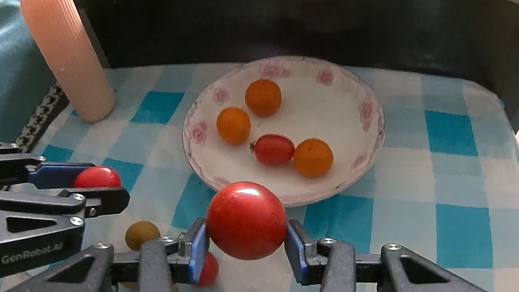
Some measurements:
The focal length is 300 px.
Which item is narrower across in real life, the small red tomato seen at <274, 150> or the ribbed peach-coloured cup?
the small red tomato
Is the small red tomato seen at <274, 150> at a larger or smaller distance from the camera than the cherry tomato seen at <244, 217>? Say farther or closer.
farther
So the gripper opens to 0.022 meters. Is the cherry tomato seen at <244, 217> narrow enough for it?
no
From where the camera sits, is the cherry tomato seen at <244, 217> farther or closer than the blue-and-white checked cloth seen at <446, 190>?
closer
